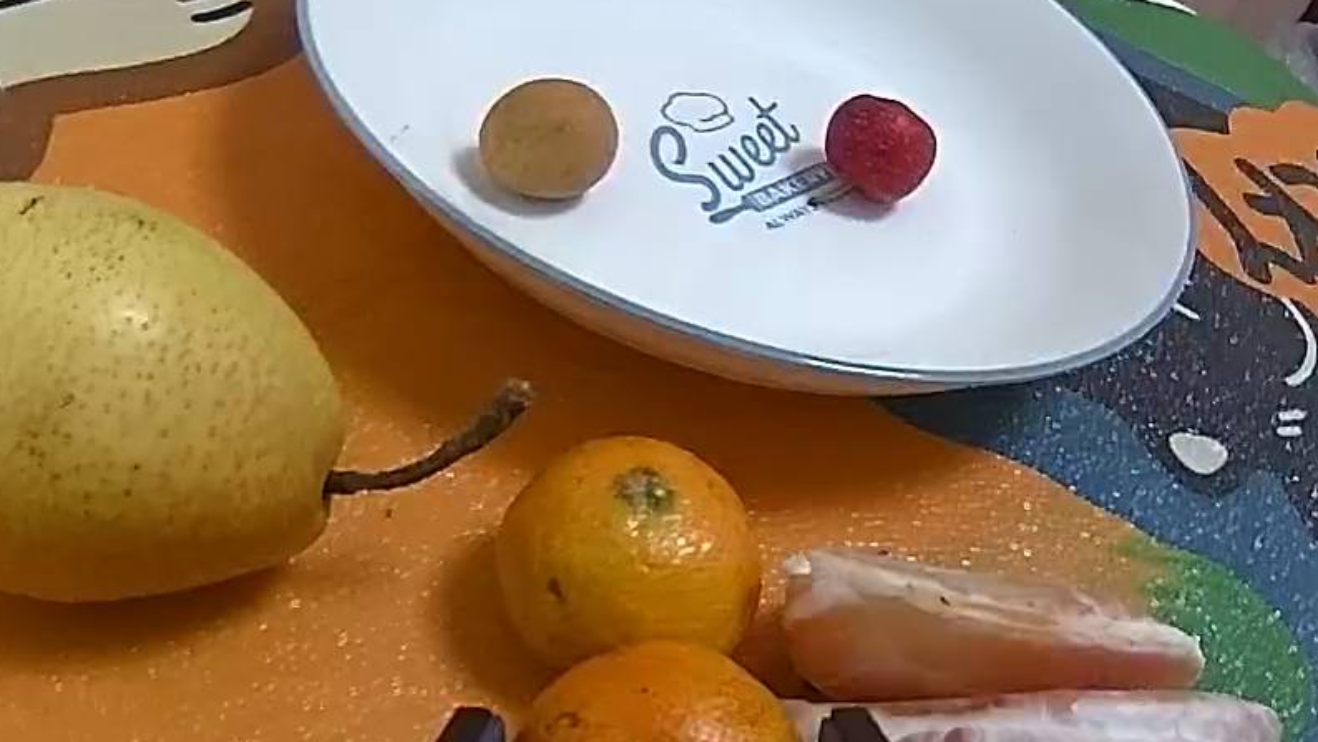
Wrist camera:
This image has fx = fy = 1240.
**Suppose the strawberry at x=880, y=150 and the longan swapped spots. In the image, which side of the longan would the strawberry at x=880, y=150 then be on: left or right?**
left

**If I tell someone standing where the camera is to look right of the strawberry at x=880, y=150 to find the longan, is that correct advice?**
no

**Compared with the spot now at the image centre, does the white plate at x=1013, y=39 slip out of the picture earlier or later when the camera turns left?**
earlier

